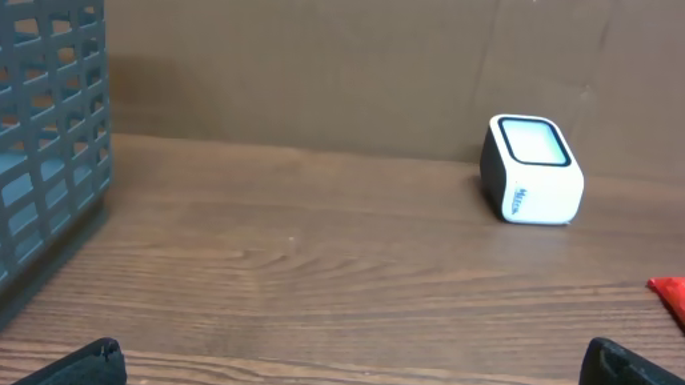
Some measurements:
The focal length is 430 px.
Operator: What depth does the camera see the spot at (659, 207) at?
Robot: 21.3 inches
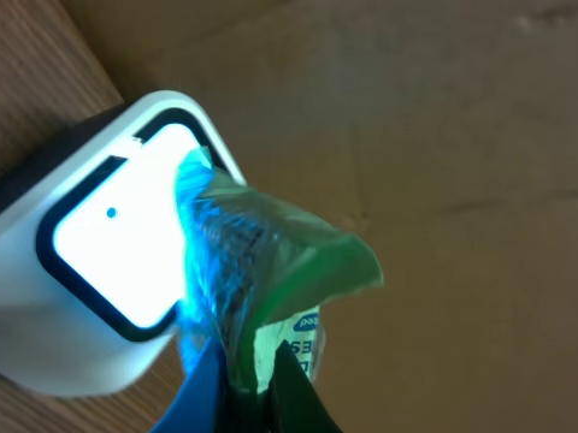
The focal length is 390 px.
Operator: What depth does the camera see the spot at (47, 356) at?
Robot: 5.5 inches
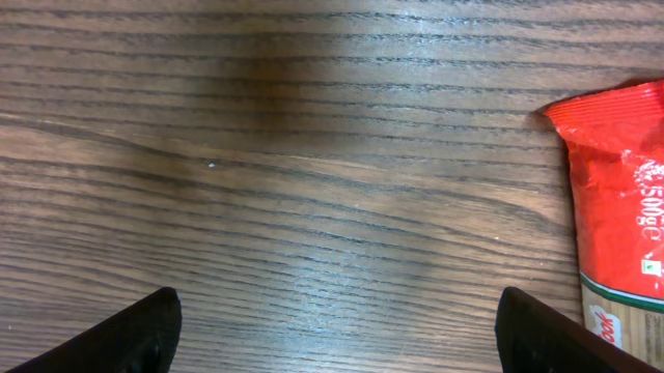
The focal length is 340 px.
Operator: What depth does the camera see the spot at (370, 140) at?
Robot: 4.6 inches
